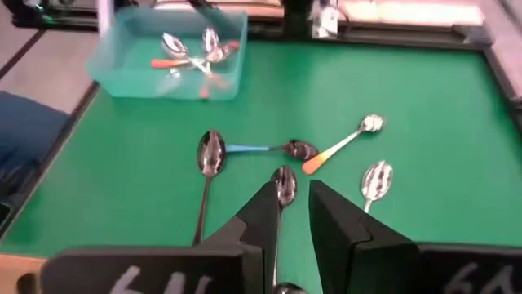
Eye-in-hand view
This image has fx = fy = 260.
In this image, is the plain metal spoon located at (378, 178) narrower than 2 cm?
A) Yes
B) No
B

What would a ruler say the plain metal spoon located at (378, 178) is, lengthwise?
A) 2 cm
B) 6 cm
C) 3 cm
B

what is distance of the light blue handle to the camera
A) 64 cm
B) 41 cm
B

